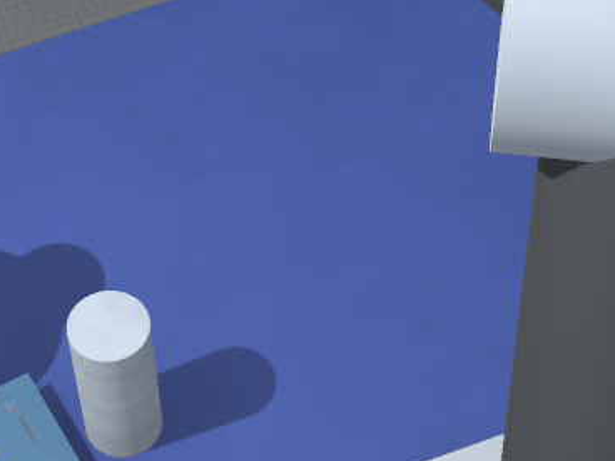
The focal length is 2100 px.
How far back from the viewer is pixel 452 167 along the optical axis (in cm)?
90.0

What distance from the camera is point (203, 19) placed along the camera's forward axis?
3.105ft

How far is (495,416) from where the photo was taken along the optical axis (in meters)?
0.832

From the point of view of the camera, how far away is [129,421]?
800 millimetres

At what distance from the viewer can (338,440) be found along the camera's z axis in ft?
2.713
